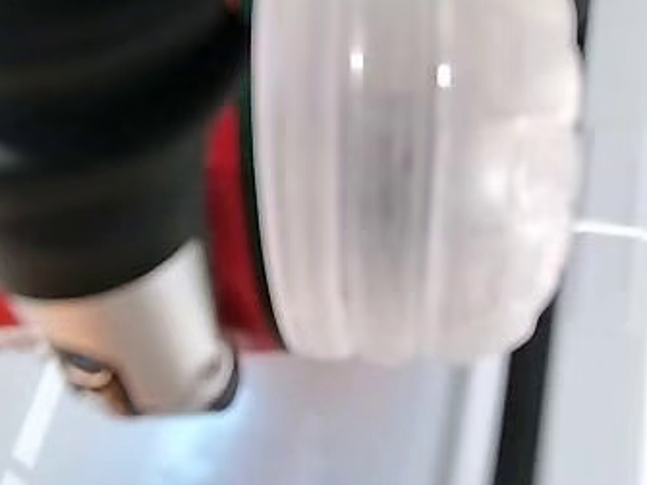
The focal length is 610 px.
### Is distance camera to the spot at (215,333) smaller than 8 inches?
Yes

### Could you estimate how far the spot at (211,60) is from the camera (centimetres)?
Maybe 7 centimetres.

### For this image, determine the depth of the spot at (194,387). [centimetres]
Around 10 centimetres.

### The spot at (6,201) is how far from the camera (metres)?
Approximately 0.07 metres.

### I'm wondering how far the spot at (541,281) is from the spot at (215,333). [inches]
It's about 2 inches.

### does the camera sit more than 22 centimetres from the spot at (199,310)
No

